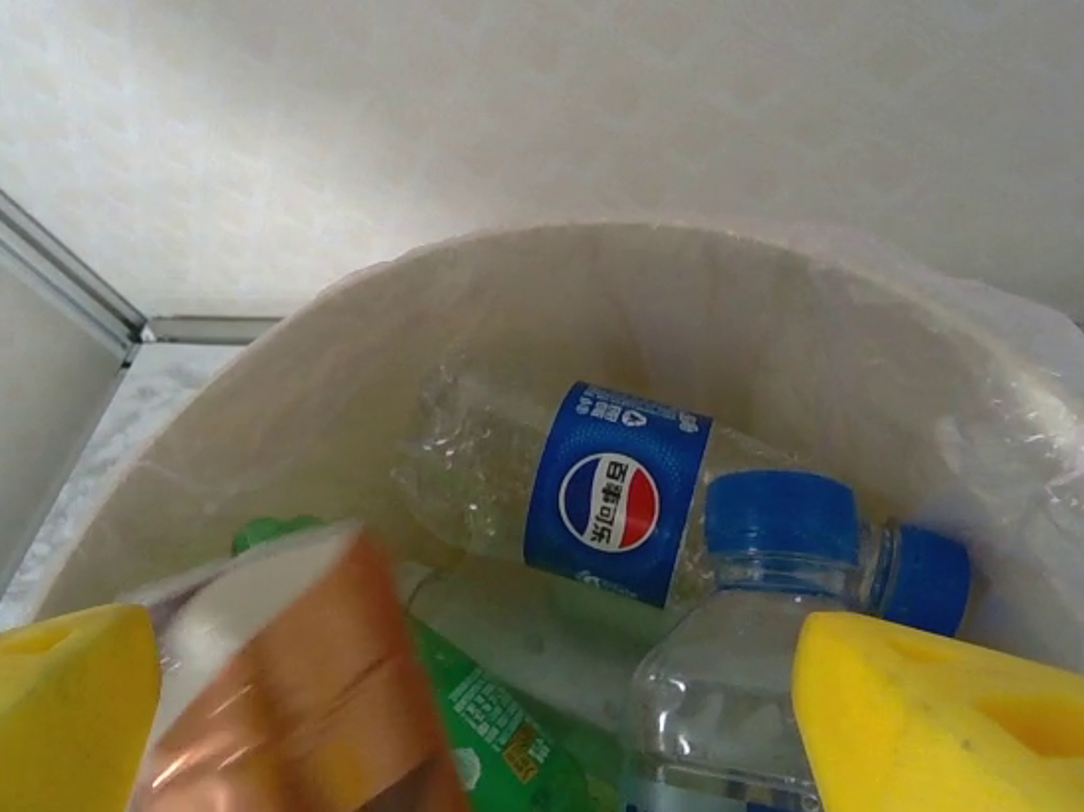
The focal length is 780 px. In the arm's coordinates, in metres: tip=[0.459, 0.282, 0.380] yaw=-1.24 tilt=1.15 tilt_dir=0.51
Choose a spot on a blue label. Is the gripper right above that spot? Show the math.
Blue label: pixel (611, 492)
Going straight down, the gripper lands at: (627, 780)
Gap right in the picture ≈ 0.001 m
Gap up in the picture ≈ 0.073 m
Picture right, in the arm's axes = (cos(yaw), sin(yaw)) = (cos(-1.24), sin(-1.24)) = (0.325, -0.946)
Picture up, in the arm's axes = (-sin(yaw), cos(yaw)) = (0.946, 0.325)
Move = gap right × picture right + gap up × picture up = 0.001 × (0.325, -0.946) + 0.073 × (0.946, 0.325) = (0.069, 0.023) m
Goal = tip + move = (0.459, 0.282) + (0.069, 0.023) = (0.528, 0.305) m
Distance to move = √(0.069² + 0.023²) = 0.073 m
Lined up (within 0.02 m)? 0.073 ≥ 0.02, so no
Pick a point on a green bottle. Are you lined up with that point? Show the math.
Green bottle: pixel (522, 737)
Going straight down, the gripper lands at: (627, 780)
Gap right in the picture ≈ -0.029 m
Gap up in the picture ≈ 0.015 m
Picture right, in the arm's axes = (cos(yaw), sin(yaw)) = (cos(-1.24), sin(-1.24)) = (0.325, -0.946)
Picture up, in the arm's axes = (-sin(yaw), cos(yaw)) = (0.946, 0.325)
Move = gap right × picture right + gap up × picture up = -0.029 × (0.325, -0.946) + 0.015 × (0.946, 0.325) = (0.005, 0.032) m
Goal = tip + move = (0.459, 0.282) + (0.005, 0.032) = (0.464, 0.314) m
Distance to move = √(0.005² + 0.032²) = 0.032 m
Lined up (within 0.02 m)? 0.032 ≥ 0.02, so no
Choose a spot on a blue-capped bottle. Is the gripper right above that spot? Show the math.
Blue-capped bottle: pixel (769, 650)
Going straight down, the gripper lands at: (627, 780)
Gap right in the picture ≈ 0.032 m
Gap up in the picture ≈ 0.021 m
Picture right, in the arm's axes = (cos(yaw), sin(yaw)) = (cos(-1.24), sin(-1.24)) = (0.325, -0.946)
Picture up, in the arm's axes = (-sin(yaw), cos(yaw)) = (0.946, 0.325)
Move = gap right × picture right + gap up × picture up = 0.032 × (0.325, -0.946) + 0.021 × (0.946, 0.325) = (0.030, -0.023) m
Goal = tip + move = (0.459, 0.282) + (0.030, -0.023) = (0.489, 0.259) m
Distance to move = √(0.030² + (-0.023)²) = 0.038 m
Lined up (within 0.02 m)? 0.038 ≥ 0.02, so no
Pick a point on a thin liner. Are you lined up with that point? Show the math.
Thin liner: pixel (1007, 403)
Going straight down, the gripper lands at: (627, 780)
Gap right in the picture ≈ 0.087 m
Gap up in the picture ≈ 0.058 m
Picture right, in the arm's axes = (cos(yaw), sin(yaw)) = (cos(-1.24), sin(-1.24)) = (0.325, -0.946)
Picture up, in the arm's axes = (-sin(yaw), cos(yaw)) = (0.946, 0.325)
Move = gap right × picture right + gap up × picture up = 0.087 × (0.325, -0.946) + 0.058 × (0.946, 0.325) = (0.083, -0.063) m
Goal = tip + move = (0.459, 0.282) + (0.083, -0.063) = (0.542, 0.219) m
Distance to move = √(0.083² + (-0.063)²) = 0.104 m
Lined up (within 0.02 m)? 0.104 ≥ 0.02, so no
